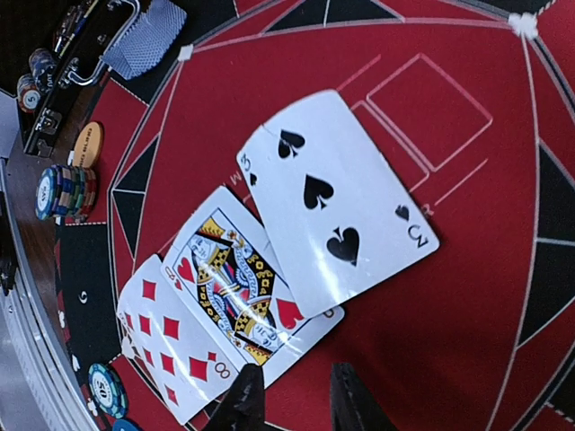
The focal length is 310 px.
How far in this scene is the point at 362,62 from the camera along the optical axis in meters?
0.130

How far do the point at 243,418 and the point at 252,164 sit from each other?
0.349 feet

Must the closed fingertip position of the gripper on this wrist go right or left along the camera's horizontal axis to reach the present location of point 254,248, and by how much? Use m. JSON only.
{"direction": "left", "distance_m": 0.018}

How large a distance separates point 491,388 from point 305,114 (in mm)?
140

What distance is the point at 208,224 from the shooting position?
0.470 ft

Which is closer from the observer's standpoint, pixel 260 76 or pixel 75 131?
pixel 260 76

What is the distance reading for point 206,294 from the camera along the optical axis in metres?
0.138

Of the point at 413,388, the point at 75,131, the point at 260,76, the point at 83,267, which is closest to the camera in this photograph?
the point at 413,388

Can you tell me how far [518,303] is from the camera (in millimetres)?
89

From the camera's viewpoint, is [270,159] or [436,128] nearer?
[436,128]

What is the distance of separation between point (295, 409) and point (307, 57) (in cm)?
17.0

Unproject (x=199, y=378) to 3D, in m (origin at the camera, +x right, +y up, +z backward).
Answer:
(-0.046, -0.081, -0.131)

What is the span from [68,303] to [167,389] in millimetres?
141

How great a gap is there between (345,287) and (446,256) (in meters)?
0.041

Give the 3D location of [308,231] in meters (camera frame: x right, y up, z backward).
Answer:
(0.007, -0.007, -0.119)

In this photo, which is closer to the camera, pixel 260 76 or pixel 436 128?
pixel 436 128

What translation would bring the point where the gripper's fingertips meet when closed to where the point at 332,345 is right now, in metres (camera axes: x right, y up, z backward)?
(0.015, 0.001, -0.024)

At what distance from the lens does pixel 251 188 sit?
0.141m

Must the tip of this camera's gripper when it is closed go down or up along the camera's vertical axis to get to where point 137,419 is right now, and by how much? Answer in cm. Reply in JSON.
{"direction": "down", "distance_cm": 8.7}

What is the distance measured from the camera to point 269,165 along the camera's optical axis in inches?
5.22

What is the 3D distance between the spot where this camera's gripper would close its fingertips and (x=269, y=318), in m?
0.034

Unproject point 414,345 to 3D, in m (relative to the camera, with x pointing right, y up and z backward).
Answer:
(0.047, -0.051, -0.104)

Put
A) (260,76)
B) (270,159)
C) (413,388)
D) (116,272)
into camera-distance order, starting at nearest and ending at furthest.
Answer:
(413,388) < (270,159) < (260,76) < (116,272)

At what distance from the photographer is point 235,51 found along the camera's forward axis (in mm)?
163

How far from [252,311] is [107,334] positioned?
0.132m

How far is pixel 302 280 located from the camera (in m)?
0.119

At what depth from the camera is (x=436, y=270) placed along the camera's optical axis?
0.105 m
